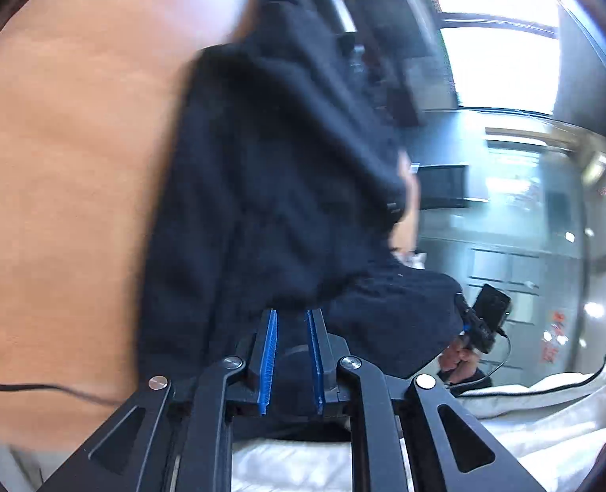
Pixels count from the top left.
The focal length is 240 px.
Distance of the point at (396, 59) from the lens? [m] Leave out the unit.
1.181
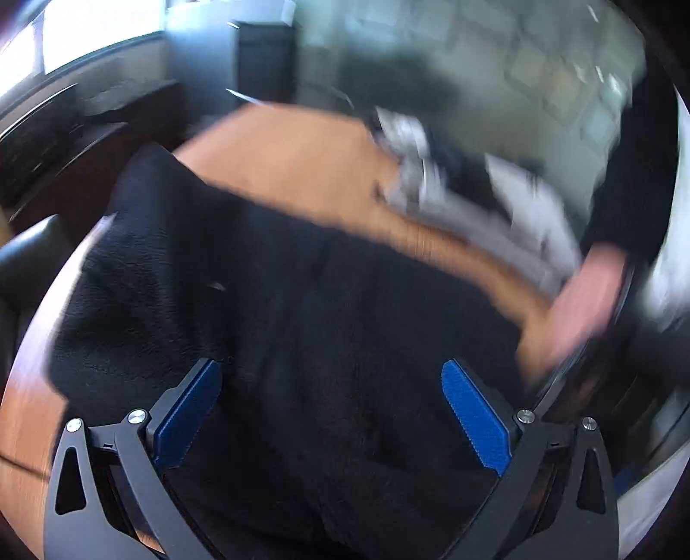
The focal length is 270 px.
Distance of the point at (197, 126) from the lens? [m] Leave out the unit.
1.400
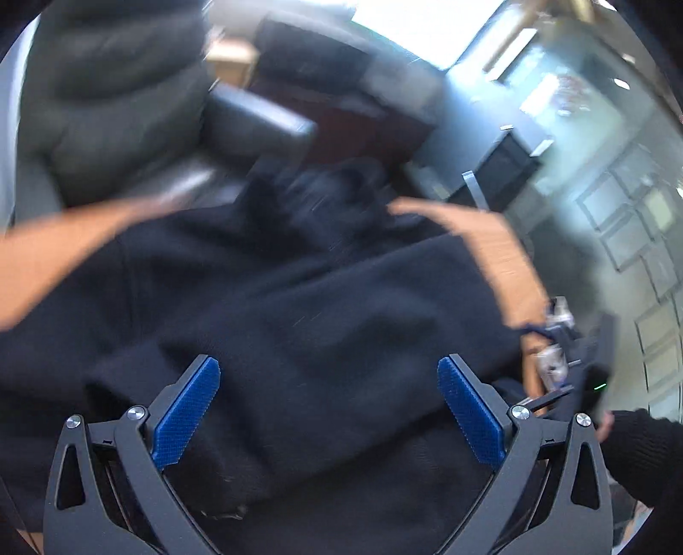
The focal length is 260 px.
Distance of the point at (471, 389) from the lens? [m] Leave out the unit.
0.081
